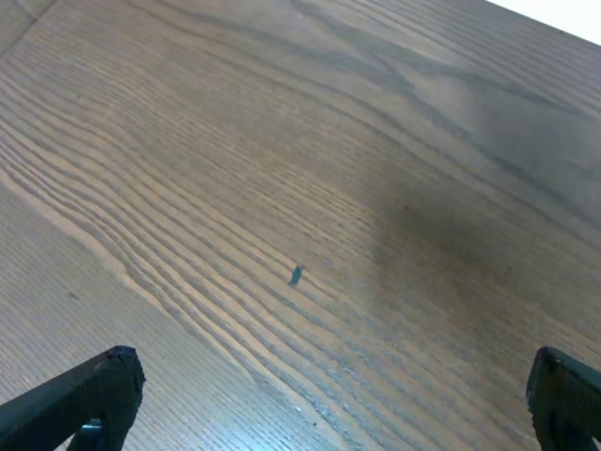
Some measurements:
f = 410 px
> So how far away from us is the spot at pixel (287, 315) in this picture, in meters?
Close to 0.281 meters.
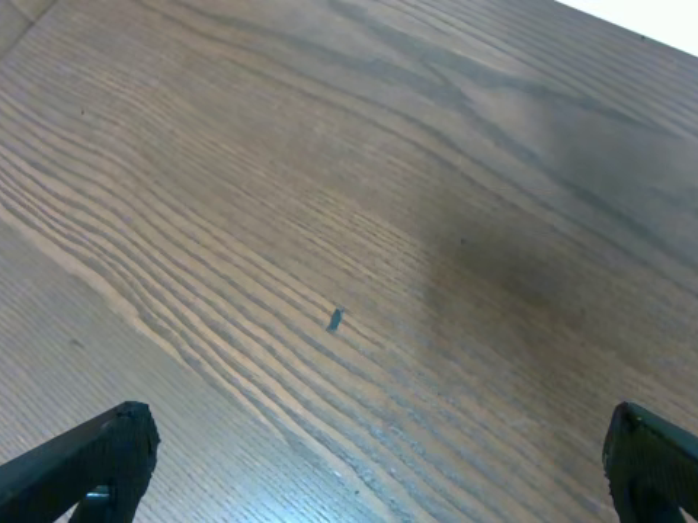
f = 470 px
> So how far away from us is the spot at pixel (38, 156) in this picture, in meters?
Close to 0.361 meters.
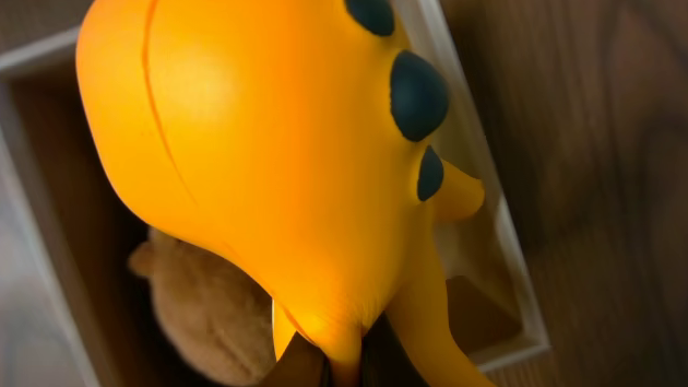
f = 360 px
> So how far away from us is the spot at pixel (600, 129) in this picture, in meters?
Close to 0.245 meters.
